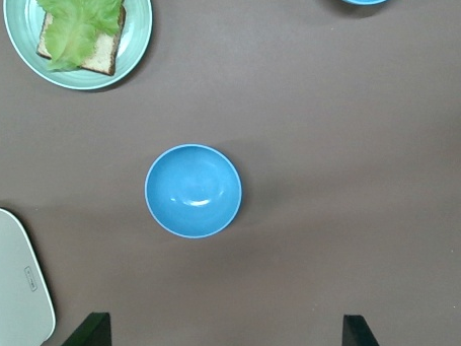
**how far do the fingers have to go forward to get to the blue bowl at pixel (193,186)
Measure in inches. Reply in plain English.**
The axial distance from the jaws to the blue bowl at pixel (193,186) is 17.0 inches.

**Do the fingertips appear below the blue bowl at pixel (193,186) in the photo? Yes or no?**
Yes.

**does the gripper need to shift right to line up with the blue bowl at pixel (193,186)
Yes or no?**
no

